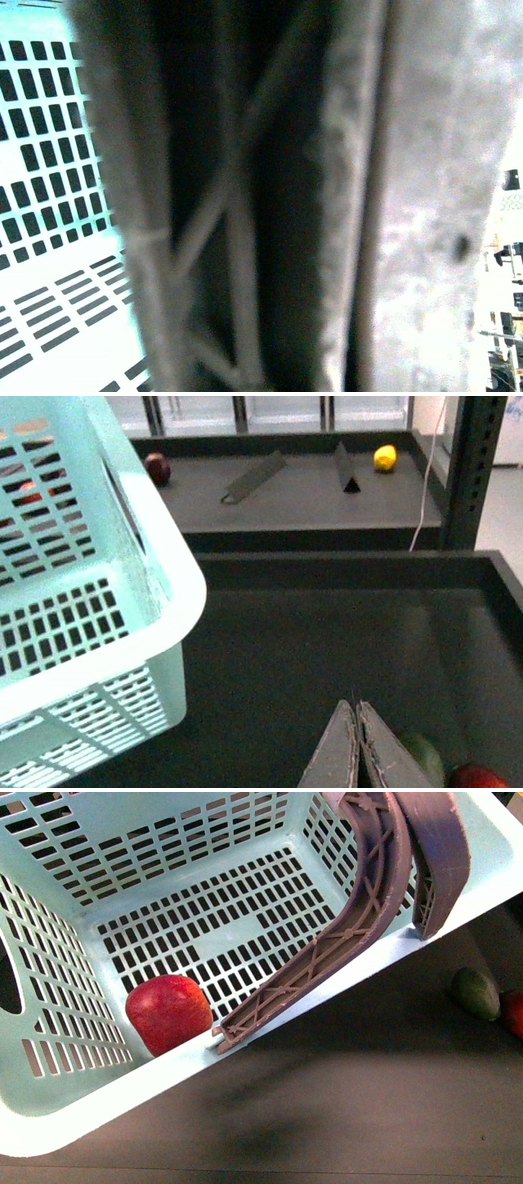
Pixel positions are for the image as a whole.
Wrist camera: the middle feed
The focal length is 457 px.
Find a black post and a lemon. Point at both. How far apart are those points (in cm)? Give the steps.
Black post: pixel (479, 439), depth ~ 72.8 cm
Lemon: pixel (385, 457), depth ~ 136.3 cm
Difference in the image plane ~ 20.2 cm
Depth difference = 136.3 - 72.8 = 63.5 cm
Total distance = sqrt(difference in the image plane**2 + depth difference**2) = sqrt(20.2**2 + 63.5**2) = 66.6 cm
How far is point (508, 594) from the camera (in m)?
0.73
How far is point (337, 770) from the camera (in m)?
0.08
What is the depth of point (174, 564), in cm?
24.7
